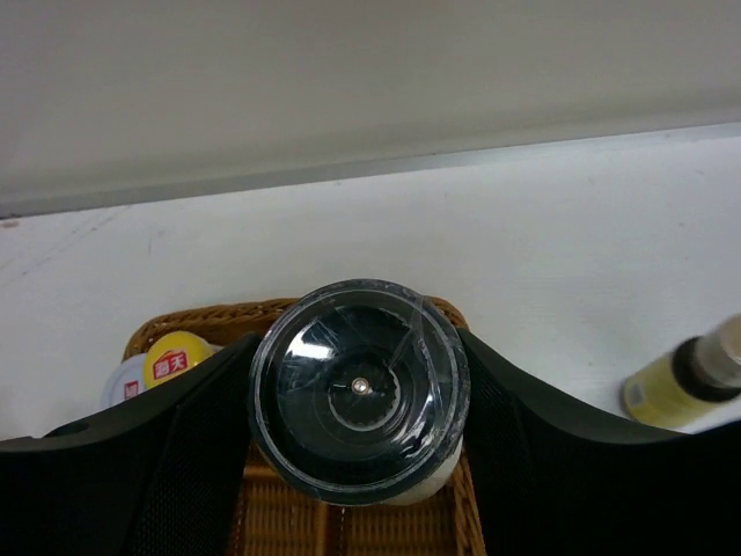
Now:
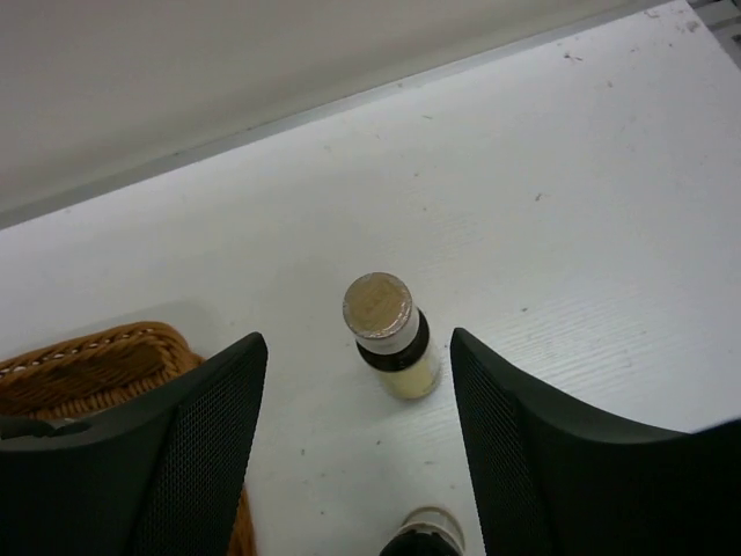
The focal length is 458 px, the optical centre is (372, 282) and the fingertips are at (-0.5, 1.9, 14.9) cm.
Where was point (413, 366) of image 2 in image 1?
[720, 406]
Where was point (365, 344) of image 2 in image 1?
[708, 363]
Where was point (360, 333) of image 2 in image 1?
[728, 352]
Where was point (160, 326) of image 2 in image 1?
[447, 304]
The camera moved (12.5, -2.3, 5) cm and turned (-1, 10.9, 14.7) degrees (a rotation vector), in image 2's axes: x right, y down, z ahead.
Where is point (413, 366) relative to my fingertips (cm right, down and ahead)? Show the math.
In image 1: (720, 406)
Lens distortion: small
With the camera's turn undone = (720, 406) rotated by (1, -10.9, -14.7) degrees = (614, 313)
Shift in x = 614 - 413 = 201 px
Pixels from centre = 614 - 372 = 242 px
Depth = (focal length * move right - pixels from centre * move ahead) / shift = (458 * 12.5 - 242 * 5) / 201 = (5725 - 1210) / 201 = 4515 / 201 = 22.5 cm
Right of the camera = (x - centre x) * depth / focal length = (413 - 372) * 22.5 / 458 = 2.0 cm
Down from the camera = (y - centre y) * depth / focal length = (366 - 282) * 22.5 / 458 = 4.1 cm
Offset = (right, down, depth) - fingertips = (2.0, 4.1, 22.5) - (-0.5, 1.9, 14.9) = (2.5, 2.2, 7.6) cm
Would the fingertips close on that exact spot? no
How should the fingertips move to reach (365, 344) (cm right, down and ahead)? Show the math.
In image 1: (708, 363)
Lens distortion: small
With the camera's turn undone = (708, 363) rotated by (1, -10.9, -14.7) degrees = (597, 279)
Shift in x = 597 - 365 = 232 px
Pixels from centre = 597 - 372 = 225 px
Depth = (focal length * move right - pixels from centre * move ahead) / shift = (458 * 12.5 - 225 * 5) / 232 = (5725 - 1125) / 232 = 4600 / 232 = 19.8 cm
Right of the camera = (x - centre x) * depth / focal length = (365 - 372) * 19.8 / 458 = -0.3 cm
Down from the camera = (y - centre y) * depth / focal length = (344 - 282) * 19.8 / 458 = 2.7 cm
Offset = (right, down, depth) - fingertips = (-0.3, 2.7, 19.8) - (-0.5, 1.9, 14.9) = (0.2, 0.8, 4.9) cm
Would the fingertips close on that exact spot? no
